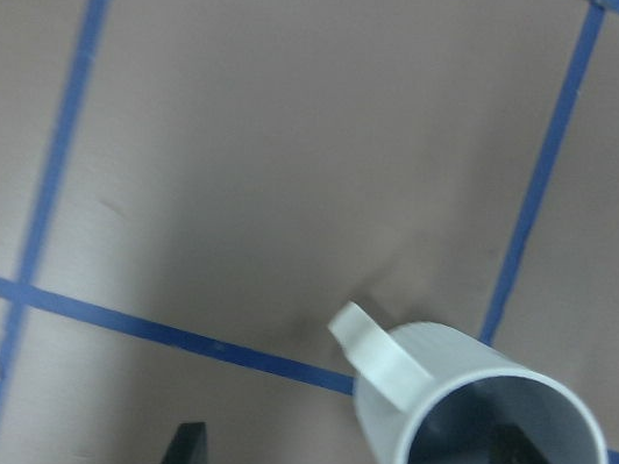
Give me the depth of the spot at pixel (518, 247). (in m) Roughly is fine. 0.33 m
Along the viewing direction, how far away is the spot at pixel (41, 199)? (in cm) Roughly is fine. 30 cm
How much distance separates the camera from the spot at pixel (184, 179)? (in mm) 307 mm
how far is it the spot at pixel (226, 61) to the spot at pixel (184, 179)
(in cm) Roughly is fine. 7 cm
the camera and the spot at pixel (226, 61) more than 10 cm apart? yep
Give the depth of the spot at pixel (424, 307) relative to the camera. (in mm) 323 mm
